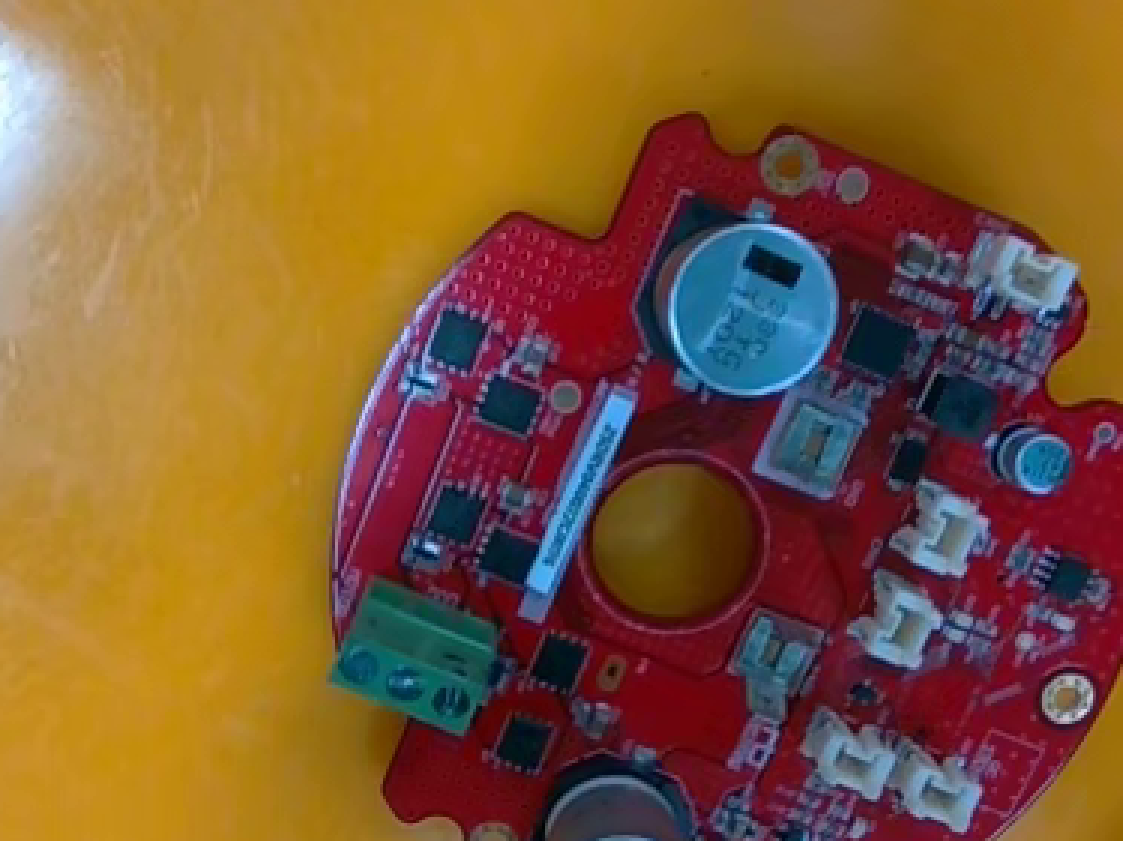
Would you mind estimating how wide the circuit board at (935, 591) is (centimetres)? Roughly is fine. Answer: 9 centimetres
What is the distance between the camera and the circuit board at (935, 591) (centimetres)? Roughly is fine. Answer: 13 centimetres
